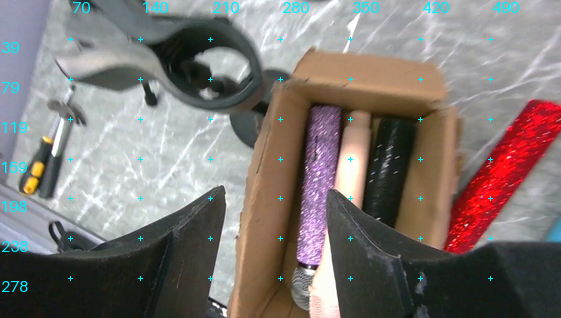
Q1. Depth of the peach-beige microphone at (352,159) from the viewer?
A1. 32.1 cm

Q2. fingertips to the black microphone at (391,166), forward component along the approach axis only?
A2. 11.5 cm

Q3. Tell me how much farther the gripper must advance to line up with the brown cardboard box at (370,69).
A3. 13.6 cm

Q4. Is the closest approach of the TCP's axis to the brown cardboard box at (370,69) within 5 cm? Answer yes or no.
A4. no

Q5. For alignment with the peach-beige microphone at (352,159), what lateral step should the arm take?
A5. right by 8.0 cm

